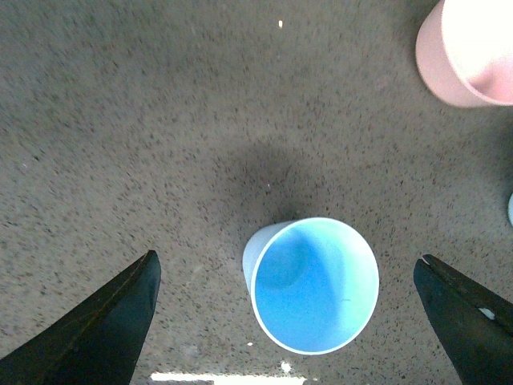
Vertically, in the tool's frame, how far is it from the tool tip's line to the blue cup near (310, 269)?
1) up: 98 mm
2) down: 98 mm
2)
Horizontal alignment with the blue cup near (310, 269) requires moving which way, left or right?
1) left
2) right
2)
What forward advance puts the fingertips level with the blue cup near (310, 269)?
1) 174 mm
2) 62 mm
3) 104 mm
3)
